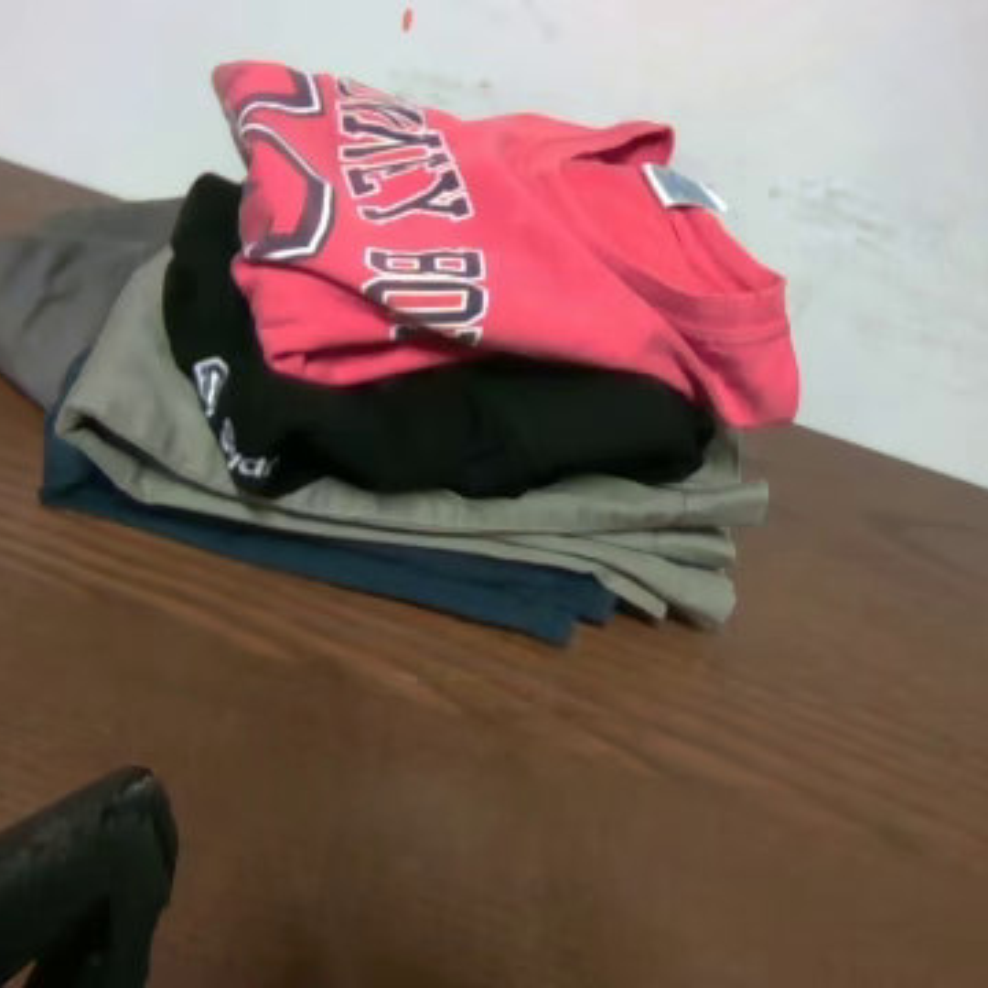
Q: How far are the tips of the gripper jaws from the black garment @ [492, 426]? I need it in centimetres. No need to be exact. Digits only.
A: 26
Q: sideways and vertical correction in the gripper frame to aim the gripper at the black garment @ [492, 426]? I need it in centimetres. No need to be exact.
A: 4 left; 5 down
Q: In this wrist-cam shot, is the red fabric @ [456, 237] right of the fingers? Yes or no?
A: no
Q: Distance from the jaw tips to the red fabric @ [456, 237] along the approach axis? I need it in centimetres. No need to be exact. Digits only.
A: 28
